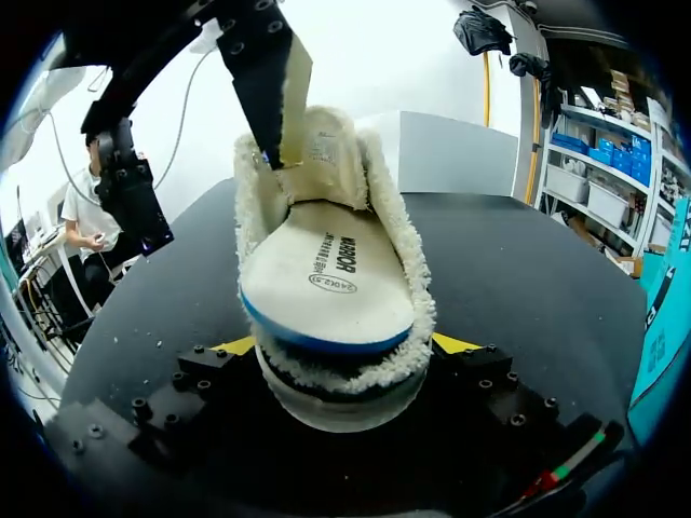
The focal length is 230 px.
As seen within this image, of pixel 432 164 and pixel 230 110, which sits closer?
pixel 432 164

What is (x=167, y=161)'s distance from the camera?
41.98 inches

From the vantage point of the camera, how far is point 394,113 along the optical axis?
12.35 inches

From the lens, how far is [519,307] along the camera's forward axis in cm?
12.8

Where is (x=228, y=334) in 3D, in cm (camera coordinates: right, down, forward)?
(-7.1, 4.5, 11.5)

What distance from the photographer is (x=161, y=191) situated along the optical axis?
114.9 centimetres

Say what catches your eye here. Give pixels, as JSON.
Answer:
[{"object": "shoe", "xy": [347, 401]}]

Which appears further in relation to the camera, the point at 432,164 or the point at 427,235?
the point at 432,164

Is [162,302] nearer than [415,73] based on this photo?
Yes

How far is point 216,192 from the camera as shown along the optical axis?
0.440 m

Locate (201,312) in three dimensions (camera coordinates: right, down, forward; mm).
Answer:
(-101, 38, 129)

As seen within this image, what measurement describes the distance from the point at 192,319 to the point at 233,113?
1.462 m

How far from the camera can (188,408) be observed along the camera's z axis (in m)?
0.042

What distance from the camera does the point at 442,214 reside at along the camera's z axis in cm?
28.1

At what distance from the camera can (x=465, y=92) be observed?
1.281 m

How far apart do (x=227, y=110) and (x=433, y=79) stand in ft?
4.728

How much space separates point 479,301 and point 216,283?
197mm

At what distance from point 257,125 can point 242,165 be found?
0.036 m
